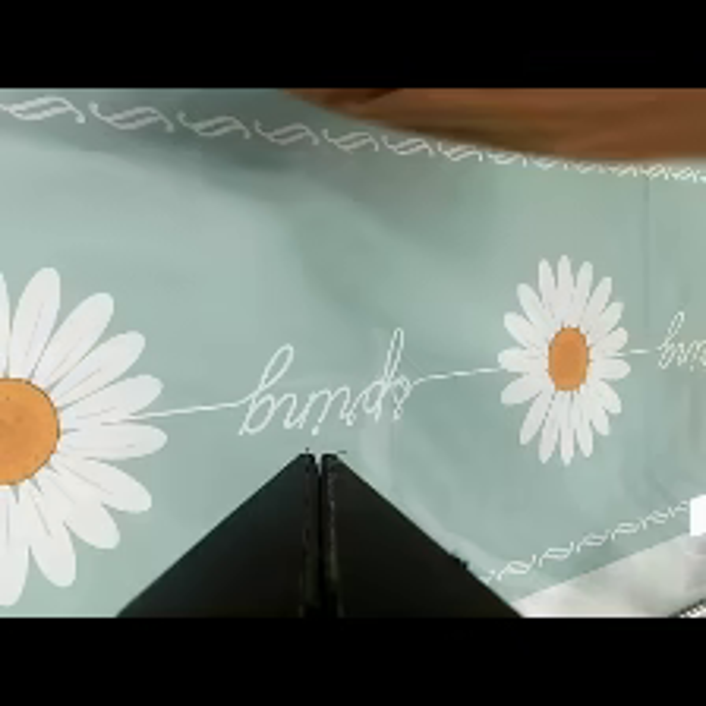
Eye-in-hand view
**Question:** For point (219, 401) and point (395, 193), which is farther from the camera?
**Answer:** Point (395, 193)

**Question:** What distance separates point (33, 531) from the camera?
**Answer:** Approx. 27.1 centimetres

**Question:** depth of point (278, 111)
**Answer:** Approx. 32.5 centimetres

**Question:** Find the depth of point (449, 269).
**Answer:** Approx. 38.6 centimetres

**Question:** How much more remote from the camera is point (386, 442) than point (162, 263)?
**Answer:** Approx. 6.9 centimetres

